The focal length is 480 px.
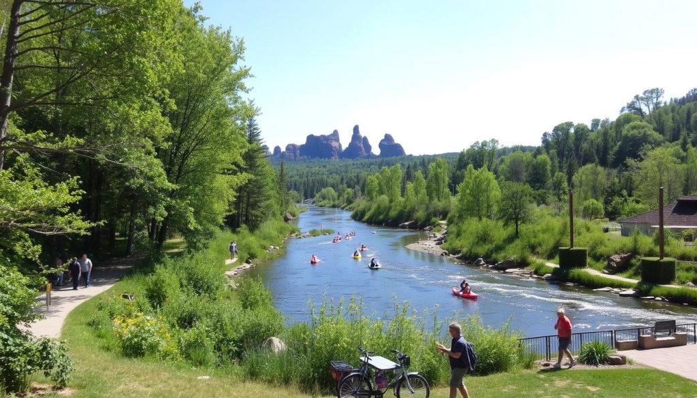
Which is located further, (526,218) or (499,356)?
(526,218)

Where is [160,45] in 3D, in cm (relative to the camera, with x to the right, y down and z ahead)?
(-369, -302, 953)

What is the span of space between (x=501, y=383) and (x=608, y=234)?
120 ft

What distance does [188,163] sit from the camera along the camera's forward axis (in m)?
28.9

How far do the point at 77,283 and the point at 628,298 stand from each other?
2992cm

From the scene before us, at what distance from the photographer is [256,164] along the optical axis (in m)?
56.0

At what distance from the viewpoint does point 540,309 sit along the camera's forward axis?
26656mm

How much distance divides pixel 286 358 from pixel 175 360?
305 cm

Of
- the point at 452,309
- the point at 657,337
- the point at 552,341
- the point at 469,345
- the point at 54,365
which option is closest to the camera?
the point at 54,365

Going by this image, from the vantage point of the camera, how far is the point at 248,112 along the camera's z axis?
2839 cm

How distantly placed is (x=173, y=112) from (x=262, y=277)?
45.7 feet

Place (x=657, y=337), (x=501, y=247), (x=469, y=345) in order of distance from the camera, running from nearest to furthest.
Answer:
(x=469, y=345)
(x=657, y=337)
(x=501, y=247)

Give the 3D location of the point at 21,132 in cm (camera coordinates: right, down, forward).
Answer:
(-766, -156, 1133)

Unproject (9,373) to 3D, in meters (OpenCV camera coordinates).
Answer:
(-5.49, 2.82, 7.82)

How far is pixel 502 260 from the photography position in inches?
1738

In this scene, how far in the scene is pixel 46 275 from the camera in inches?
813

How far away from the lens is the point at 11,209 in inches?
298

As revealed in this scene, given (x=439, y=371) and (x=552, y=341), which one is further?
(x=552, y=341)

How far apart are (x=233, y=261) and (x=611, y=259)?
29.5 m

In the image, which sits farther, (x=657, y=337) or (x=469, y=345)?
(x=657, y=337)

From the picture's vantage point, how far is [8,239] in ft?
30.5

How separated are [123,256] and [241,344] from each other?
1870 centimetres

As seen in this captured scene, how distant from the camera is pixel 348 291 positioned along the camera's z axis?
31.7 m
